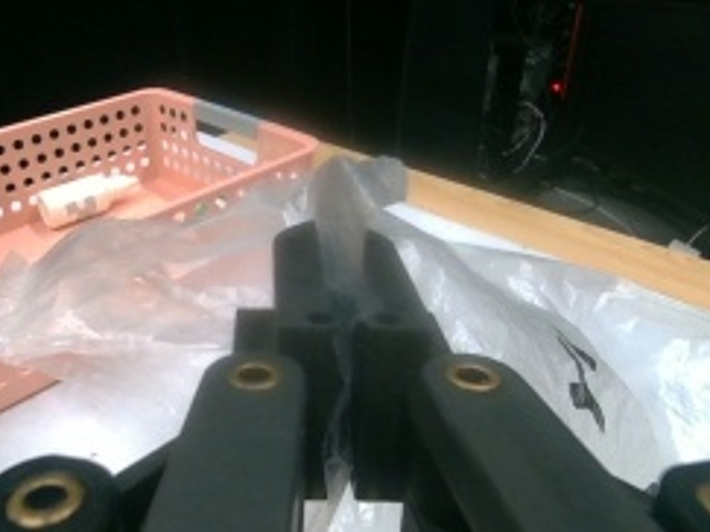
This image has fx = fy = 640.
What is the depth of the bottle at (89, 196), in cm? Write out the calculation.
Actual span ≈ 8.0 cm
Edges: (39, 212), (134, 183)
Apparent span = sqrt((134 - 39)^2 + (212 - 183)^2) = 99 px
Depth = focal length * actual span / apparent span = 640 * 8.0 / 99 = 51.7 cm
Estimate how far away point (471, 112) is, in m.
1.688
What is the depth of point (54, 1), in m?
1.141
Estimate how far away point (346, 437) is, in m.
0.084
